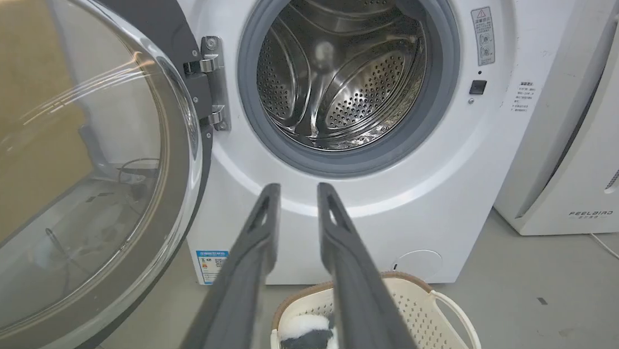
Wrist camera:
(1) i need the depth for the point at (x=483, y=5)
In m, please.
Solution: ~0.375 m
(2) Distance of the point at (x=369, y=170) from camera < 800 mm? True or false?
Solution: true
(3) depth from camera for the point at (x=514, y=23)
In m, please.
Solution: ~0.371 m
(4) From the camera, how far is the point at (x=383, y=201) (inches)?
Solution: ~21.0 in
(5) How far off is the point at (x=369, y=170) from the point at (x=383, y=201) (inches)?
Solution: ~2.9 in
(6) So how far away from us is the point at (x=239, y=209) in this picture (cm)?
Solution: ~51.5 cm
